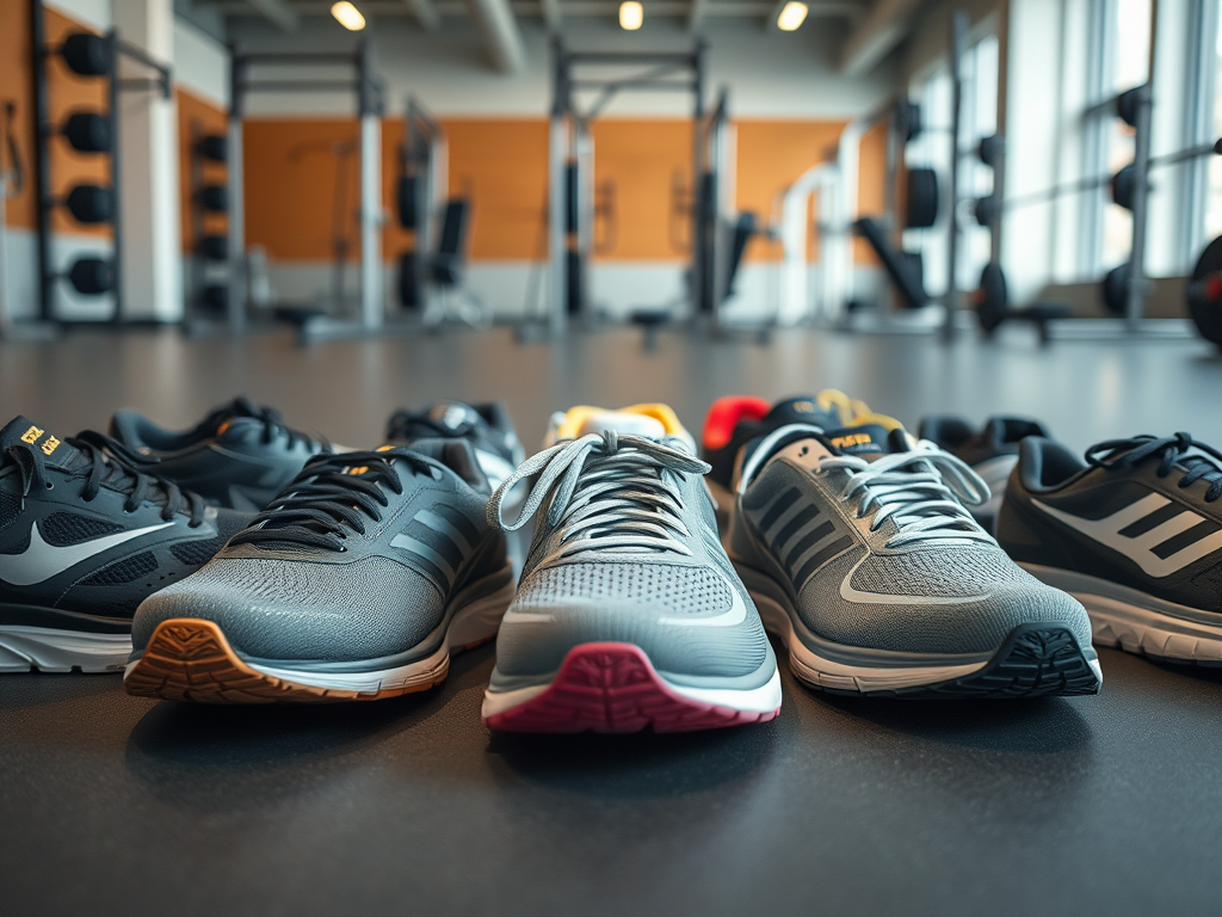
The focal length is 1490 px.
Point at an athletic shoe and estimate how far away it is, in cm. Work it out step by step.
Pixel: (337, 588)
Endpoints: (123, 682), (482, 521)
Apparent size = √((482 − 123)² + (682 − 521)²) = 393 px
Physical size ≈ 16.3 cm
Distance from the camera = focal length × physical size ÷ apparent size = 1490 × 16.3 ÷ 393 = 61.8 cm
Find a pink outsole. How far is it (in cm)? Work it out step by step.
Pixel: (616, 700)
Endpoints: (489, 717), (779, 709)
Apparent size = √((779 − 489)² + (717 − 709)²) = 290 px
Physical size ≈ 10.5 cm
Distance from the camera = focal length × physical size ÷ apparent size = 1490 × 10.5 ÷ 290 = 53.9 cm
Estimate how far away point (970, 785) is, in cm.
53.5
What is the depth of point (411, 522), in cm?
66.4
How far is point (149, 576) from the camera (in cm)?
67.3
